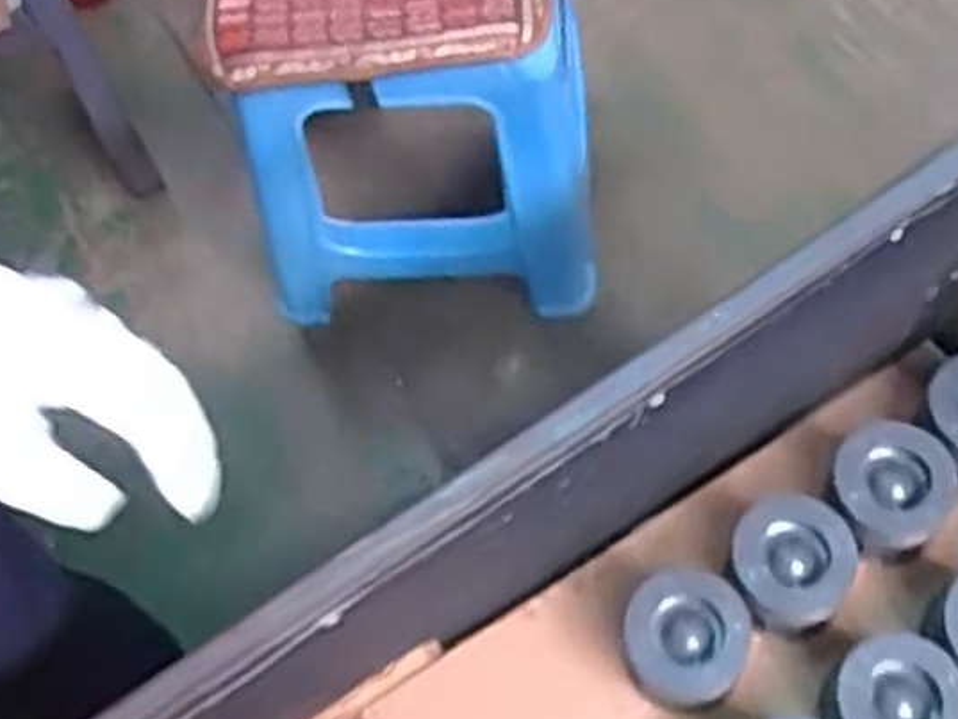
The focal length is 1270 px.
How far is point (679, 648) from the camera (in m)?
0.858
